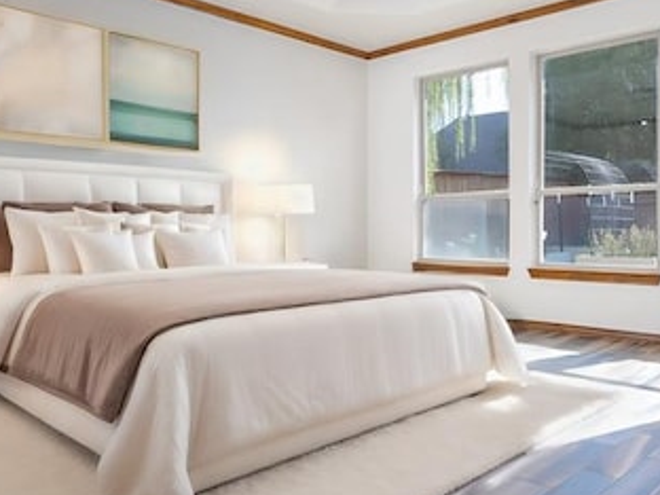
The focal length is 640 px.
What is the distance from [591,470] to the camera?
2.35 m

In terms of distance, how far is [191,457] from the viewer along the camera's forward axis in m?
2.19

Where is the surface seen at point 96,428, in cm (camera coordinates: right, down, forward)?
(-85, 65, 249)

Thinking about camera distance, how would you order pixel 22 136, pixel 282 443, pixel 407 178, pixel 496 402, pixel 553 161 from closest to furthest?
pixel 282 443
pixel 496 402
pixel 22 136
pixel 553 161
pixel 407 178

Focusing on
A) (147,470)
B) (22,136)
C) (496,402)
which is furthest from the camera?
(22,136)

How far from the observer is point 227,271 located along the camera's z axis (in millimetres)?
3811

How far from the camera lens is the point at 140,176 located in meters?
4.74

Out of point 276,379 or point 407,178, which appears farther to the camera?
point 407,178

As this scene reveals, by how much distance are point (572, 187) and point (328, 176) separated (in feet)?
7.60

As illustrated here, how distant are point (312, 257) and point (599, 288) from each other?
8.45ft

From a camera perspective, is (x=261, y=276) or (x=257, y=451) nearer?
(x=257, y=451)

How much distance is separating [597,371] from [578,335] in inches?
47.9

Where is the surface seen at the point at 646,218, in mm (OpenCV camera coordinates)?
(2425, -222, 4736)

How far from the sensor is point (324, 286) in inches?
119

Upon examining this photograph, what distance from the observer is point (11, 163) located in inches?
164

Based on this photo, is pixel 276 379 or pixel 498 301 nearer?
pixel 276 379

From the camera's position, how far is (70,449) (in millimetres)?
2689

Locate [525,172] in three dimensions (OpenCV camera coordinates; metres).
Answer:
(1.69, -0.65, 5.35)

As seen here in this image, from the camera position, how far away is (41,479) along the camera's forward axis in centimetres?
240

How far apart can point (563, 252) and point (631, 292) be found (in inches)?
26.5

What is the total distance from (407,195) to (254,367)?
165 inches

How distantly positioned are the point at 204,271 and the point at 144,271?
1.05 feet

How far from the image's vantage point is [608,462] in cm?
242
